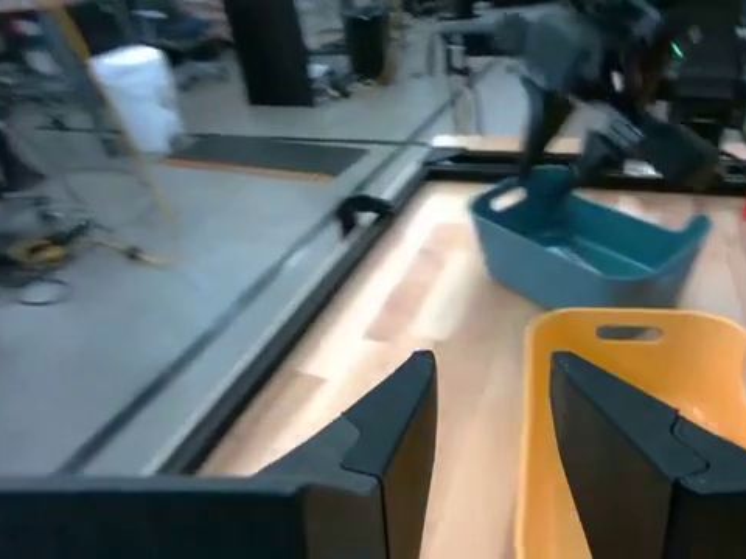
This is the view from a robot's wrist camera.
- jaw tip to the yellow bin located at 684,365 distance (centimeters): 30
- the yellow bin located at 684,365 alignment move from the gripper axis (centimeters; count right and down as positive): [16, 12]
